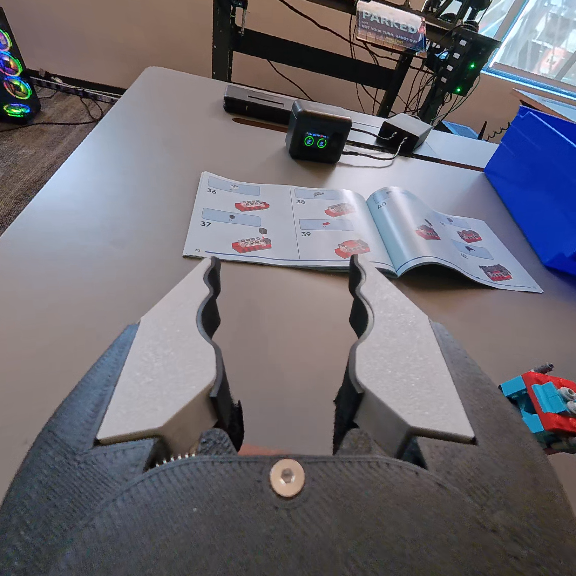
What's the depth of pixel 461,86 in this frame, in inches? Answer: 48.7 inches
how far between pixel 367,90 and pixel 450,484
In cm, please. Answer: 280.3 centimetres
